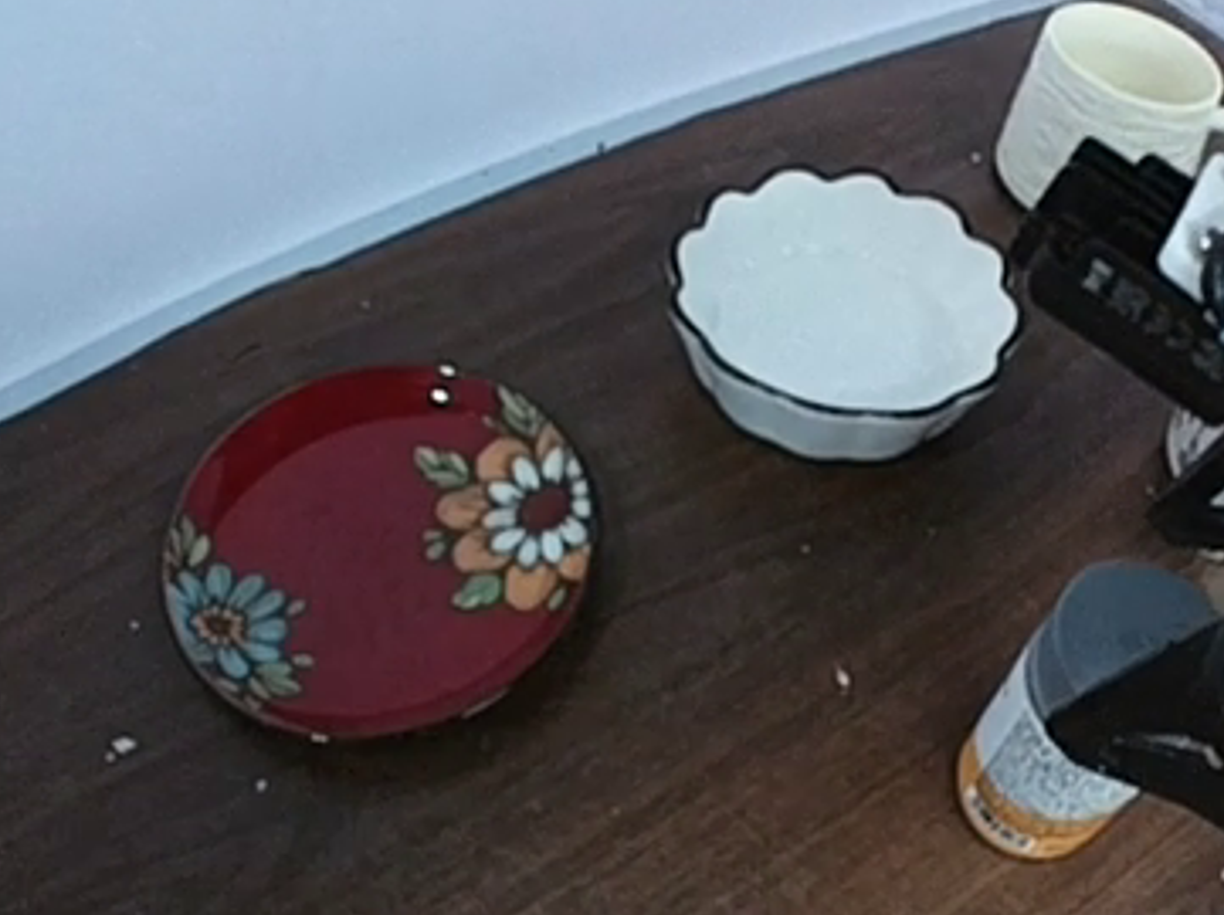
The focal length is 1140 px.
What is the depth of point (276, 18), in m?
0.415
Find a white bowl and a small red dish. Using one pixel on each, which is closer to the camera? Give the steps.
White bowl: pixel (845, 316), depth ~ 47.5 cm
Small red dish: pixel (378, 554), depth ~ 39.5 cm
Compare the depths: 39.5 < 47.5
Closer to the camera: small red dish
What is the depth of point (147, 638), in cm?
37.5
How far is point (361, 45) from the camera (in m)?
0.450
